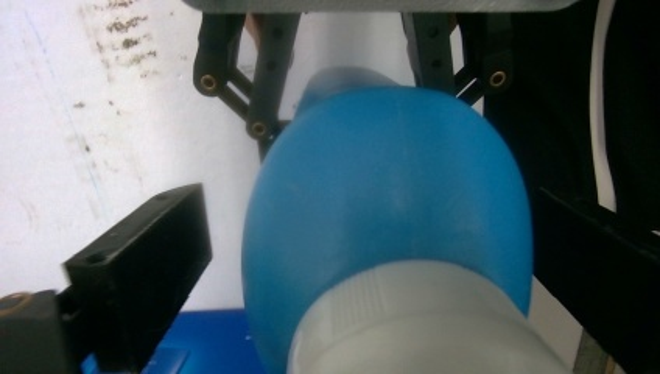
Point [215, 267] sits 11.2 in from the camera.
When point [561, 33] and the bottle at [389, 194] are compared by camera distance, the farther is point [561, 33].
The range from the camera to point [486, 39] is 4.8 in.
